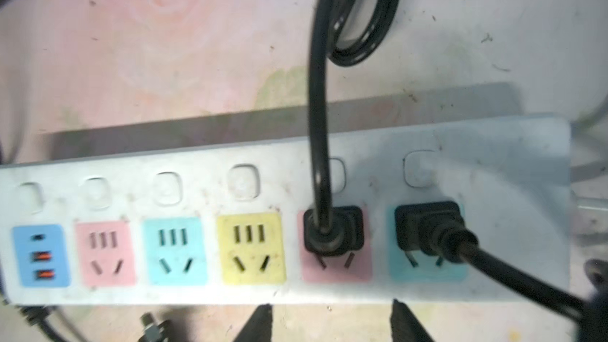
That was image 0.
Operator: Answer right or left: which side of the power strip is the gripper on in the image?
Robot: right
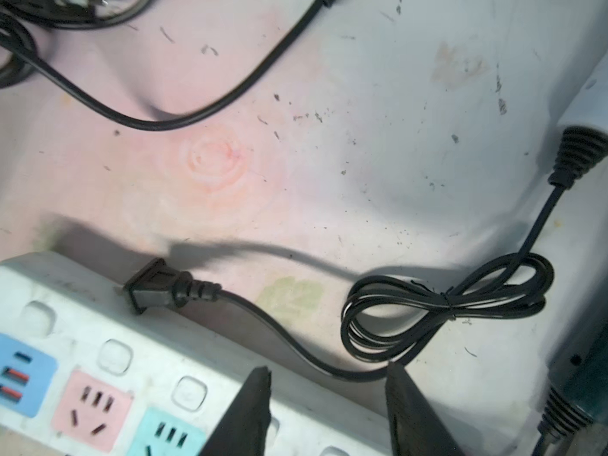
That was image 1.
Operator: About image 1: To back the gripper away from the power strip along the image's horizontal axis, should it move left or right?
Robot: right
